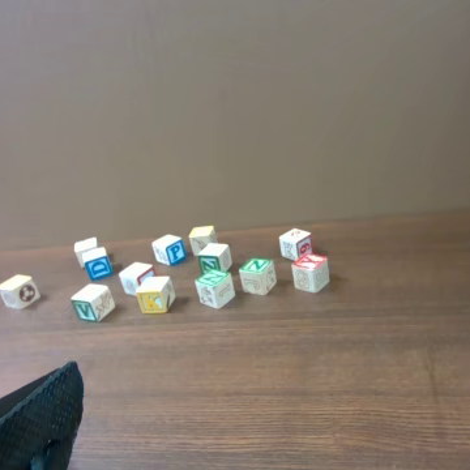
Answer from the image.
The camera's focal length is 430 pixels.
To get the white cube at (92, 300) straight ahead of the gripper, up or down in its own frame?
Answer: down
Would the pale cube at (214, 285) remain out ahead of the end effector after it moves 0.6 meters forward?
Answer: Nope.
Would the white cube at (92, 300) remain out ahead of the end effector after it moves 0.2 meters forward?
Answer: Yep.
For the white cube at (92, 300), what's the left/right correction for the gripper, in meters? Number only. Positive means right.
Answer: -0.217
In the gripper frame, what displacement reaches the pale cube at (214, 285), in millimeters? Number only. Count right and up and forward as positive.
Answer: (-80, -169, 321)
